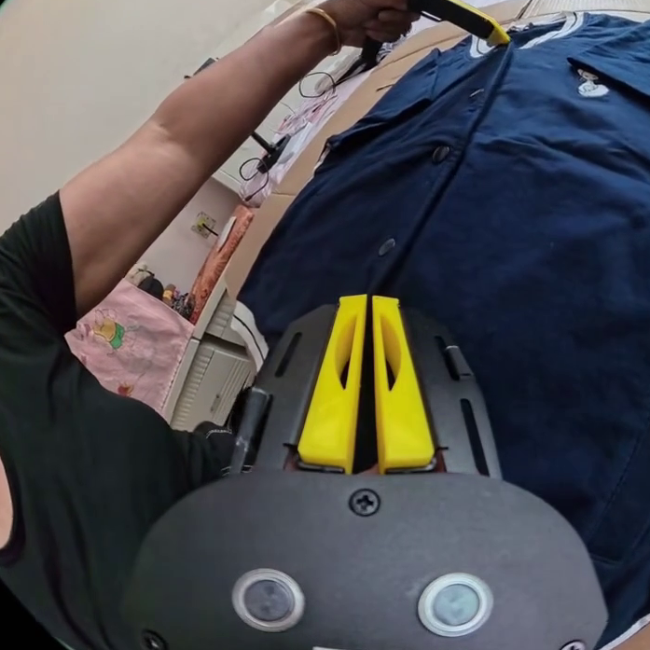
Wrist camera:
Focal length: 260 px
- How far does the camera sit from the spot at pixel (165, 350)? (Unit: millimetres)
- About 1404 mm
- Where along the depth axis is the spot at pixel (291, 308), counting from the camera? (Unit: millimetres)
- About 409 mm
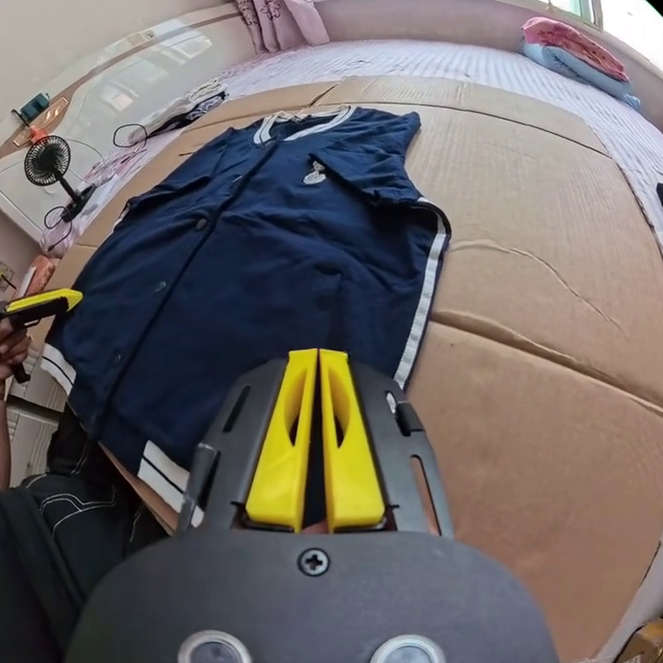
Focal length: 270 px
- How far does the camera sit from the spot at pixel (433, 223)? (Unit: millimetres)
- About 338 mm
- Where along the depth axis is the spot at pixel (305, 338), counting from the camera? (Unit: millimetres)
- About 301 mm
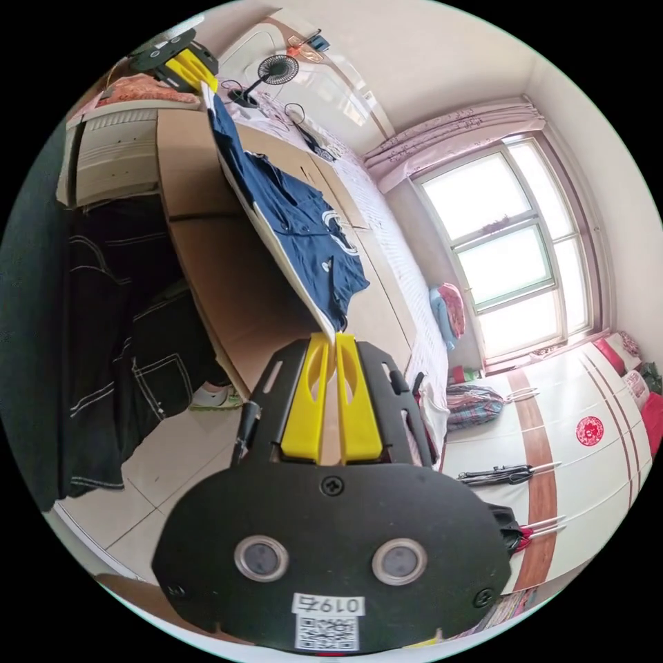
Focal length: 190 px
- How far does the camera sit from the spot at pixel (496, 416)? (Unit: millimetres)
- About 2107 mm
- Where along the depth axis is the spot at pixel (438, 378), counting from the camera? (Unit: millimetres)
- About 1861 mm
